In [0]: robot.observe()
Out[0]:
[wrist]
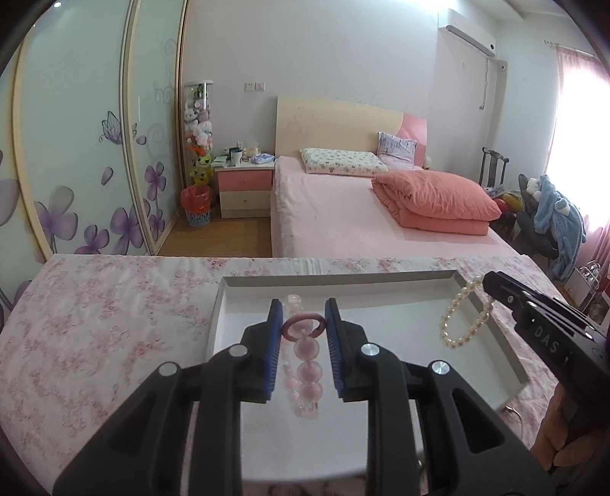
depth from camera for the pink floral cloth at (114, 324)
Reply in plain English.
Around 20.6 centimetres.

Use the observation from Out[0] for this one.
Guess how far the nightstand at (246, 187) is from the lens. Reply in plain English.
I'd say 178.0 centimetres.

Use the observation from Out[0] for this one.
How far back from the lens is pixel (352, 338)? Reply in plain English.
8.5 centimetres from the camera.

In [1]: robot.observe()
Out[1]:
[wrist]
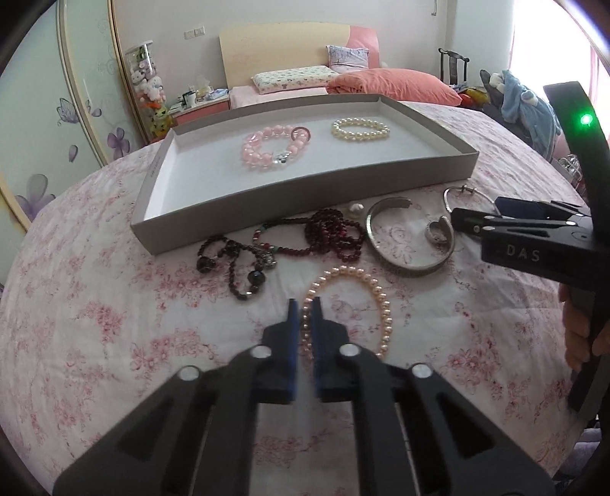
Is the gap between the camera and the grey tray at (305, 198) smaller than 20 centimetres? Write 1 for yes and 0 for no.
1

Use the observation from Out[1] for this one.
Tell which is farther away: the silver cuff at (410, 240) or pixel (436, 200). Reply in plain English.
Pixel (436, 200).

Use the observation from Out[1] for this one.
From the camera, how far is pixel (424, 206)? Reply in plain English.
Depth: 18.0 centimetres.

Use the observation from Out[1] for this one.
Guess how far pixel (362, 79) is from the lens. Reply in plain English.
The depth is 93.5 centimetres.

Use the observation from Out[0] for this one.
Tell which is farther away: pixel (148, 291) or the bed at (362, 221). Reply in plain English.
The bed at (362, 221), it's more distant.

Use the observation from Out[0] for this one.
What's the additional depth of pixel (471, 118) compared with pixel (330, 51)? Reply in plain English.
Roughly 42.3 centimetres farther from the camera.

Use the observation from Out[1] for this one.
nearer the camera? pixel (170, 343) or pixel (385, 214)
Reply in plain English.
Pixel (170, 343) is closest.

